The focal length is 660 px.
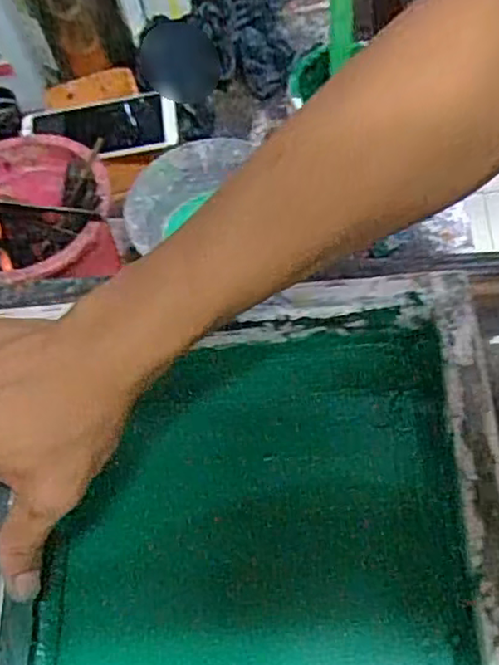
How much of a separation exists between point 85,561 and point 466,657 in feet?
0.72

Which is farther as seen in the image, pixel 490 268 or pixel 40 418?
pixel 490 268

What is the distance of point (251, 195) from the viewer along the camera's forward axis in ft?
0.98

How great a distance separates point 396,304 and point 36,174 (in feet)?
1.25

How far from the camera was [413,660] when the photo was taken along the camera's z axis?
32.1 cm

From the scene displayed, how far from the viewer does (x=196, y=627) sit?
35.1 centimetres

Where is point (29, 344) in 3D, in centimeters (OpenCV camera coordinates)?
(-10.1, 0.7, 31.0)

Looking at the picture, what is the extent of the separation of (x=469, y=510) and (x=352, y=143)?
18.8 centimetres

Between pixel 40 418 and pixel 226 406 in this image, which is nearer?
pixel 40 418

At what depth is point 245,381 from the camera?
425 mm

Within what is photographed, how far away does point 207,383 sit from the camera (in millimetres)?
423

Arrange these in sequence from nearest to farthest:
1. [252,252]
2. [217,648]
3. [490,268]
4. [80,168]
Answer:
[252,252] → [217,648] → [490,268] → [80,168]

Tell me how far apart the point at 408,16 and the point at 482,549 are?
24.2 centimetres

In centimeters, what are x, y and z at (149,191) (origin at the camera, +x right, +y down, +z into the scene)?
(-9.6, -13.2, 67.8)

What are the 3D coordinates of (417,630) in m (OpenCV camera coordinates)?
(0.091, 0.162, 0.332)

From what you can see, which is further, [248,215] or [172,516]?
[172,516]

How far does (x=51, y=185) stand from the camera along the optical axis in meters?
0.64

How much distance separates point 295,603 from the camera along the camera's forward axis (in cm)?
35.6

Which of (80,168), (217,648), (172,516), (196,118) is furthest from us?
(196,118)

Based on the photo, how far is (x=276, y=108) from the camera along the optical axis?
795 millimetres

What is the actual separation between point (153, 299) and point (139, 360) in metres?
0.03

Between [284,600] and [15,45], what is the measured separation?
2.187ft

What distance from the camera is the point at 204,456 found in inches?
16.08
